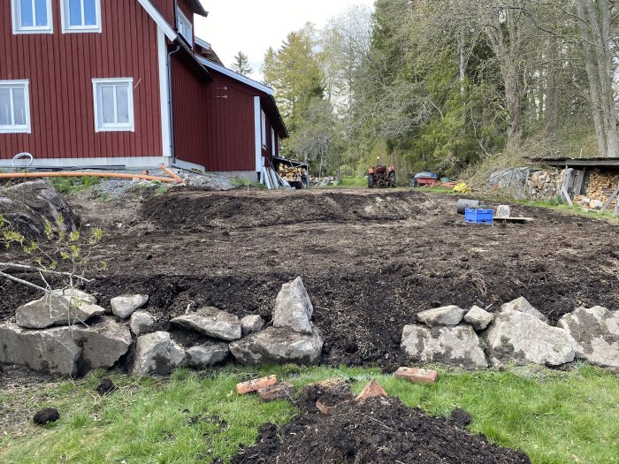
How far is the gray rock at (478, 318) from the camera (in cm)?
436.7
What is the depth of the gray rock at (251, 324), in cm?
427.3
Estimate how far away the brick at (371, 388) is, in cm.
300.8
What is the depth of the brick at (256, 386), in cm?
359.6
